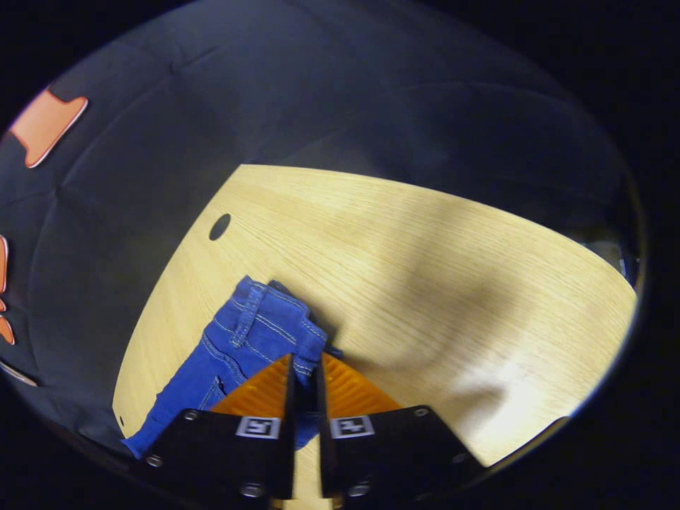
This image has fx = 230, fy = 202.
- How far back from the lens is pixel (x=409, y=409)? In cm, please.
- 6.7 cm
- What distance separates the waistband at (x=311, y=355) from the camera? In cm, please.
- 12.8 cm
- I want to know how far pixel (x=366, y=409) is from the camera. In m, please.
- 0.076 m
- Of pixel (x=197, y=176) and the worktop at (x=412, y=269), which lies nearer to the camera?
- the worktop at (x=412, y=269)
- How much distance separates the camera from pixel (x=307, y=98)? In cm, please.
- 33.5 cm
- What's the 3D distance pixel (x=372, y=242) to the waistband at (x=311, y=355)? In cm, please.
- 10.2 cm
